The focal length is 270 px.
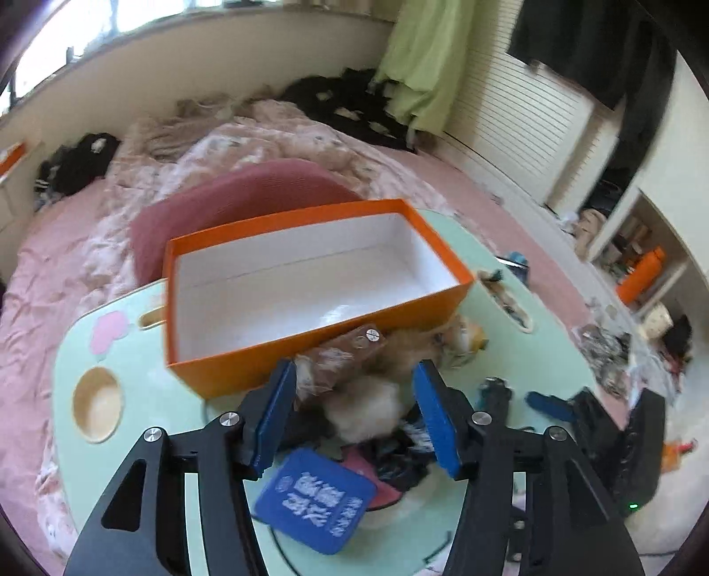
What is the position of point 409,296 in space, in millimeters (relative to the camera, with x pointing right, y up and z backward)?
(63, 0, -269)

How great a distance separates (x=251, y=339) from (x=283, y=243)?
0.100m

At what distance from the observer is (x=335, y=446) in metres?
0.170

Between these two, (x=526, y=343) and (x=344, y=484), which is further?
(x=526, y=343)

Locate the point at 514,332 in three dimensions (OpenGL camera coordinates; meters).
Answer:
(0.190, -0.041, -0.263)

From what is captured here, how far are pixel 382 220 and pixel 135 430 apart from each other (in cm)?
31.8

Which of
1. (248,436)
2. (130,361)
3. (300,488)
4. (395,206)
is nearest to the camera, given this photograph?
(248,436)

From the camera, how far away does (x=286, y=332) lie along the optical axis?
0.225 meters

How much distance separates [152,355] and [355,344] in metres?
0.192

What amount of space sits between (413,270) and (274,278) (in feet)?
0.476

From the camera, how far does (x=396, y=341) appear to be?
0.641 feet

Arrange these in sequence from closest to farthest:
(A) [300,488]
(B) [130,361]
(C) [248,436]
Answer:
(C) [248,436] < (A) [300,488] < (B) [130,361]

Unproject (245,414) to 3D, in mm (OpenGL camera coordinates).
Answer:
(-31, -36, -73)

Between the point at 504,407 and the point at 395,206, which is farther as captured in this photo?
the point at 395,206

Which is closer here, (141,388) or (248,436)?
(248,436)

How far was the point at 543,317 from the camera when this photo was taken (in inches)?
11.03

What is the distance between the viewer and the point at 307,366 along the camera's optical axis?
0.152 meters

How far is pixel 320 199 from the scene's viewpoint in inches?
12.88

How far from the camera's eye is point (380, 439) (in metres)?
0.159

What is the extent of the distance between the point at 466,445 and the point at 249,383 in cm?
16.4

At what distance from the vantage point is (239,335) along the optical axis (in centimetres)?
21.1

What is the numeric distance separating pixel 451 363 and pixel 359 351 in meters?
0.110

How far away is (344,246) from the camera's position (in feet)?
0.951
